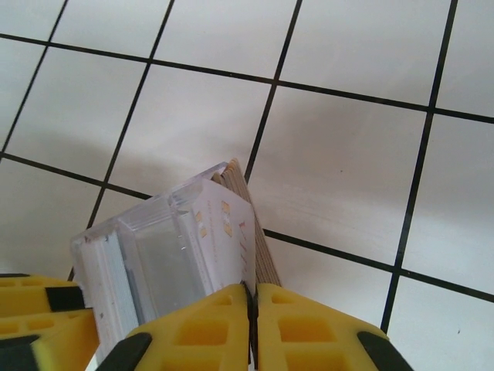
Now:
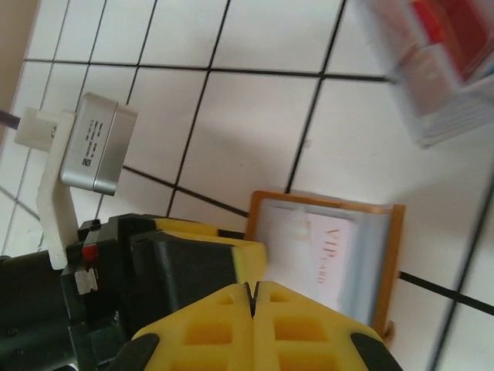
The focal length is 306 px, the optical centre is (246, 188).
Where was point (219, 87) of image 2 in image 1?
out of view
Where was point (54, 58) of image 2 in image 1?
out of view
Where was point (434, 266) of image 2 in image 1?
out of view
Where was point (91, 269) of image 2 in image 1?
out of view
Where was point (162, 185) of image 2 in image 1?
out of view
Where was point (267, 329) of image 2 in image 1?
on the gripper
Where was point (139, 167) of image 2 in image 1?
out of view
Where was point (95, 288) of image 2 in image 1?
out of view
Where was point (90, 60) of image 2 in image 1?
out of view
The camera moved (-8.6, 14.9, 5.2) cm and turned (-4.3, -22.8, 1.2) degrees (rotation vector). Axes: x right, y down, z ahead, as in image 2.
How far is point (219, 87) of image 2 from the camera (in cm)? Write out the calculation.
In image 1: out of view, so can't triangulate
Depth ≈ 24.0 cm
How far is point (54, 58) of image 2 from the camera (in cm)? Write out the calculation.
In image 1: out of view, so can't triangulate
Depth ≈ 42.0 cm
